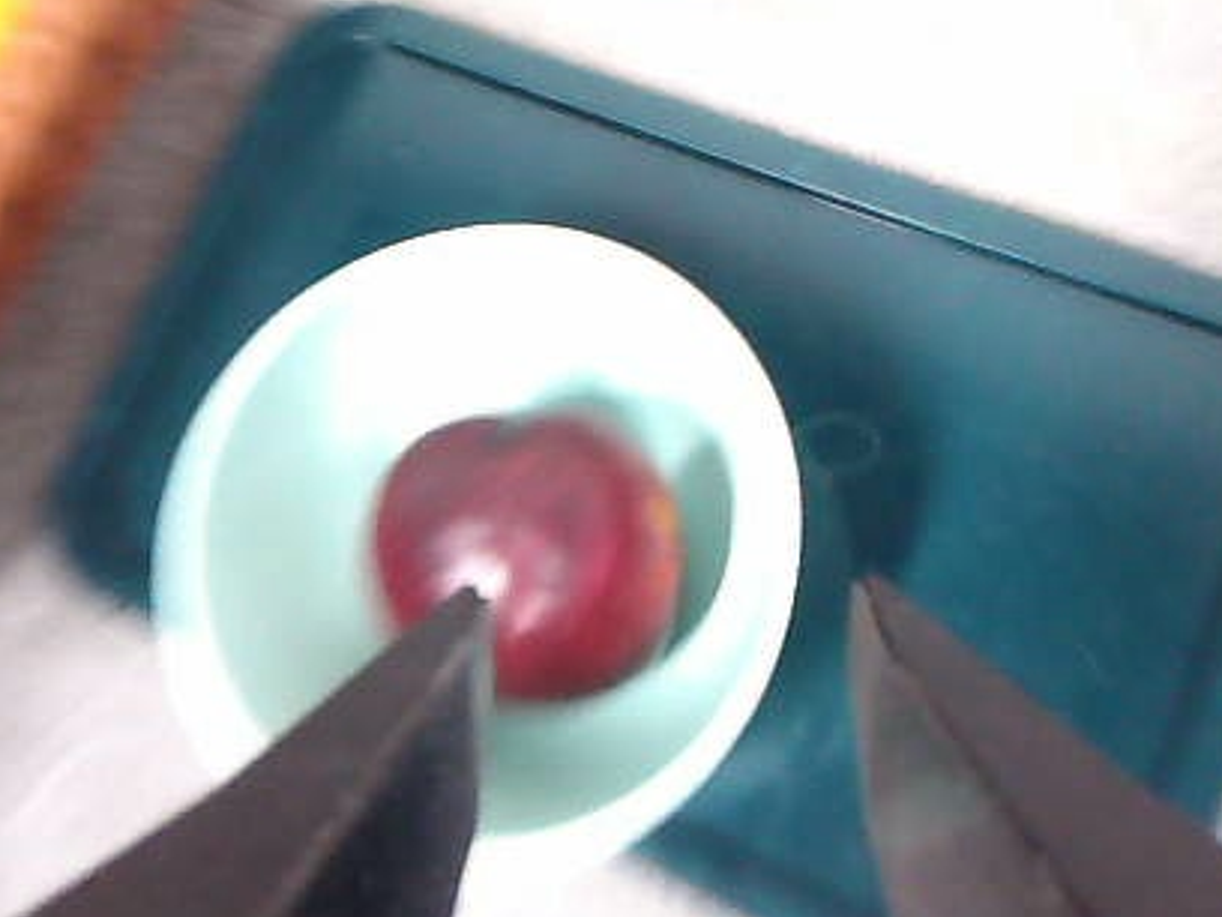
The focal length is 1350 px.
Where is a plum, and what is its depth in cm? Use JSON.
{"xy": [537, 510], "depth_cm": 24.7}
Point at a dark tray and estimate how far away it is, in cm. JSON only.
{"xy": [1076, 436], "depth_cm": 28.8}
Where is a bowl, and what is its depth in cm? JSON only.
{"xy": [498, 316], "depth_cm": 28.7}
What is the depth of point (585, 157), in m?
0.33
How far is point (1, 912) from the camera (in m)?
0.31
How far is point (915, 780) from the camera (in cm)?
9.8
